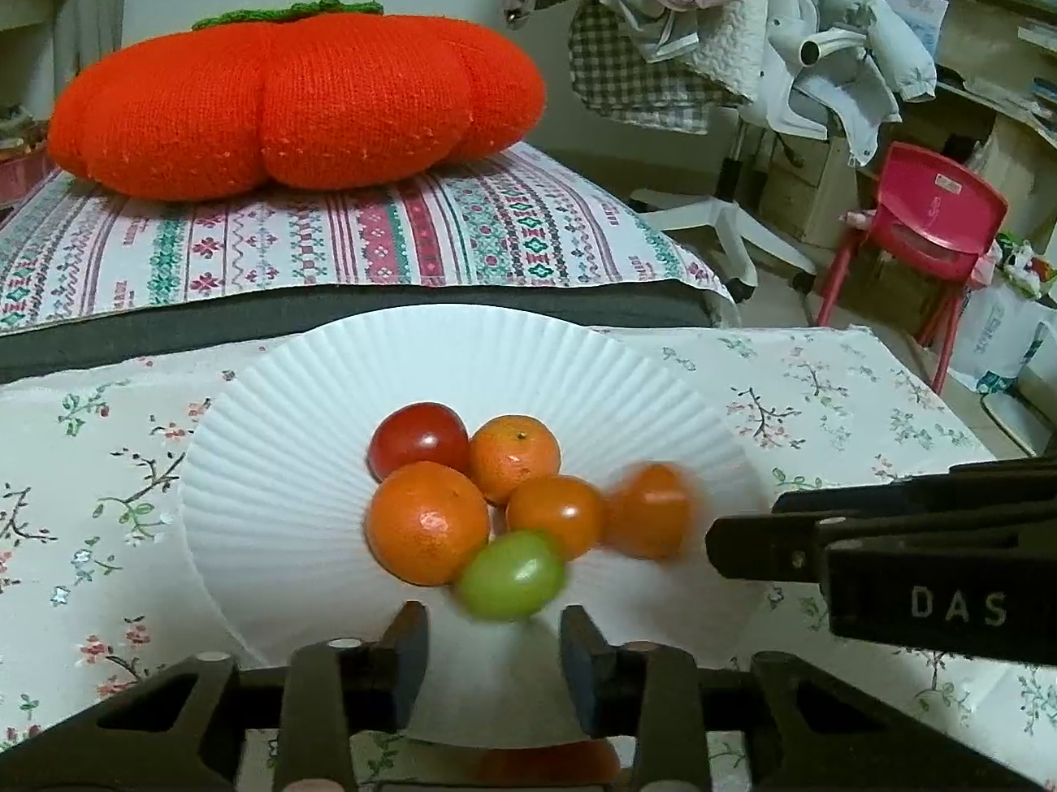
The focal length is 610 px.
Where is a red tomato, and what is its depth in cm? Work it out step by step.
Location: (418, 431)
Edge pixels: (369, 444), (467, 435)
Apparent span = √((467 - 369)² + (444 - 435)²) = 98 px
True span ≈ 3.7 cm
Depth = focal length × true span / apparent span = 610 × 3.7 / 98 = 23.0 cm
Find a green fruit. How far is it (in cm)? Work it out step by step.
Location: (513, 577)
Edge pixels: (469, 611), (554, 547)
Apparent span = √((554 - 469)² + (611 - 547)²) = 106 px
True span ≈ 3.4 cm
Depth = focal length × true span / apparent span = 610 × 3.4 / 106 = 19.6 cm
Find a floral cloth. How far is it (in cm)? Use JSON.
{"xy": [30, 582], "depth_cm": 18.1}
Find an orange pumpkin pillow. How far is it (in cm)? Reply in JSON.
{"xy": [346, 97], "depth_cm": 26.3}
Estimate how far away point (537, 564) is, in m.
0.19
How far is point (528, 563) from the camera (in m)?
0.19
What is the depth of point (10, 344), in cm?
24.2
